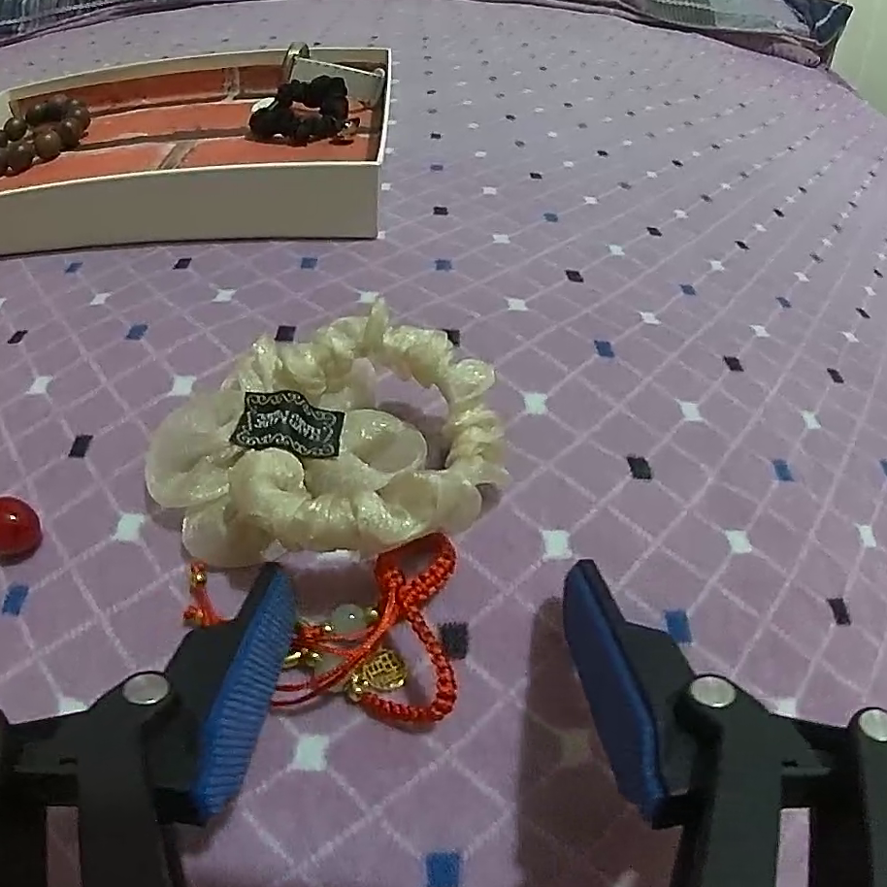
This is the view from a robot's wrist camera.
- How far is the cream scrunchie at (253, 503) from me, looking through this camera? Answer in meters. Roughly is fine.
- Roughly 0.12 m.
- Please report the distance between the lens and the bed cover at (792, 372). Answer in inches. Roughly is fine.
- Roughly 8 in.
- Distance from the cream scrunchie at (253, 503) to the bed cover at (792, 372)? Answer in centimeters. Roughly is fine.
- Roughly 20 cm.
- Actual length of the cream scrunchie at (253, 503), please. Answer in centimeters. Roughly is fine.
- Roughly 9 cm.
